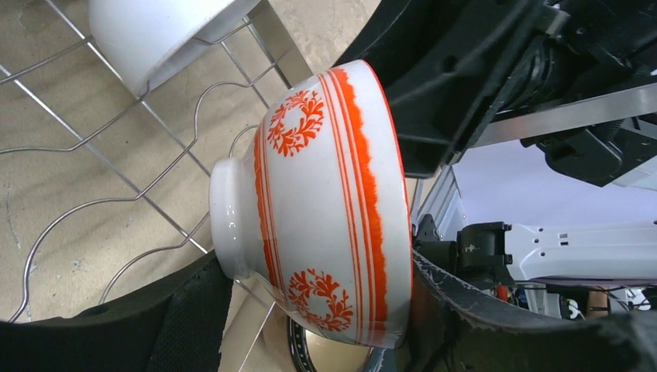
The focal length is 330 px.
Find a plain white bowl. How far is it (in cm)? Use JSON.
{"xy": [144, 30], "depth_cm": 14.4}
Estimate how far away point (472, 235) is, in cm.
47.2
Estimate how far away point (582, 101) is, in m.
0.194
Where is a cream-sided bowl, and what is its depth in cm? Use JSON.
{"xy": [308, 204], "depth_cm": 9.2}
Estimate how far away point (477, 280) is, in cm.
44.7
